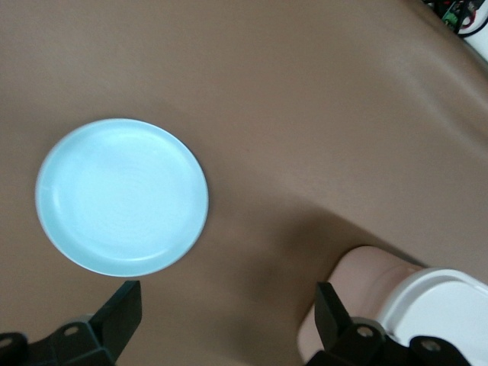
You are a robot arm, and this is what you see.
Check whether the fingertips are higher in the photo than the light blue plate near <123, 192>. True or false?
false
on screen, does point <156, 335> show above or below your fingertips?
below
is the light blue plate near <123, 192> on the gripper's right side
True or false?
false
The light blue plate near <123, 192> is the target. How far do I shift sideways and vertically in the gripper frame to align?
left 13.7 cm; up 3.8 cm
